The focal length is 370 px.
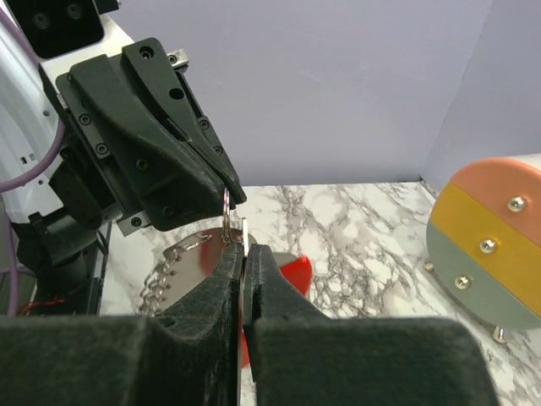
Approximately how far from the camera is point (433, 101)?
2.745 feet

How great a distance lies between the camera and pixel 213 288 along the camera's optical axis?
0.096 meters

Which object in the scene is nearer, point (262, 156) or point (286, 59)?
point (286, 59)

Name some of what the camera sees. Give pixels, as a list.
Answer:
- red-headed key [296,272]
- keyring [226,215]

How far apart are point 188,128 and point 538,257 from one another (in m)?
0.490

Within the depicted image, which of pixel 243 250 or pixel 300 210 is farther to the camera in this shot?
pixel 300 210

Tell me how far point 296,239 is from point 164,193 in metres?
0.492

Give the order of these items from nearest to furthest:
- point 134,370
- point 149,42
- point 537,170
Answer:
point 134,370, point 149,42, point 537,170

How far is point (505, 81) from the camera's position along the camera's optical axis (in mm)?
708

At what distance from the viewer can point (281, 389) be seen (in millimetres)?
30

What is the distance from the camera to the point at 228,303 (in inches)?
3.44

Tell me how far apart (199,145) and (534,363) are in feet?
2.006

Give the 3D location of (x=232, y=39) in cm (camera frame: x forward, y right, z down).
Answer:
(65.7, -6.9, -29.4)

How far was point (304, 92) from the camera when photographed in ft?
2.460

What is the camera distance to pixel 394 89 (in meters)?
0.793

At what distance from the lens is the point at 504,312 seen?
517 mm

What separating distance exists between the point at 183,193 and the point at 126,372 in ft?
0.526

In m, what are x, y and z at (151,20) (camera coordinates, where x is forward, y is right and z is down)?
(0.609, -0.199, -0.305)
